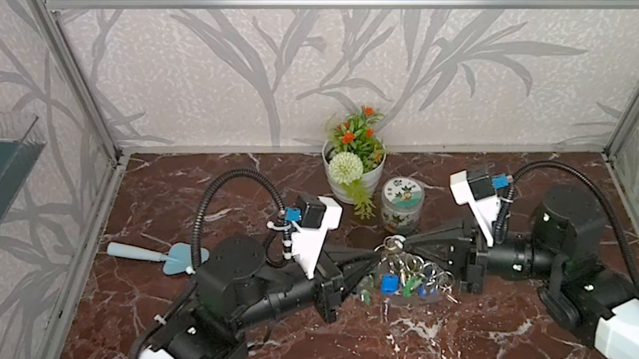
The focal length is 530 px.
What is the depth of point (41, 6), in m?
0.958
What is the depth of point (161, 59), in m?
1.094
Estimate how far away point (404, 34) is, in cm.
106.1
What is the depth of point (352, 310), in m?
0.980
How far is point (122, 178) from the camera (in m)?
1.216
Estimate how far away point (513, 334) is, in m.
0.948
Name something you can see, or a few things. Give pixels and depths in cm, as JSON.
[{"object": "potted flower plant", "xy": [353, 152], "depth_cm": 102.6}, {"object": "round green tin can", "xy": [402, 196], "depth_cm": 104.0}]
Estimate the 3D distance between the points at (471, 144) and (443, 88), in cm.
19.0
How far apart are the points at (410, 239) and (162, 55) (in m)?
0.708
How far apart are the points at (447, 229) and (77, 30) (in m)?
0.837
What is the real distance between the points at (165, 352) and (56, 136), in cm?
71.4
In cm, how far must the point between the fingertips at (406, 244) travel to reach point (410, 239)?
1.0
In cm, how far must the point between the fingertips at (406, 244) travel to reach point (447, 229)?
5.7
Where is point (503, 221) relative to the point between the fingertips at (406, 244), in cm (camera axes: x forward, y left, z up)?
-6.0, -10.8, 3.3
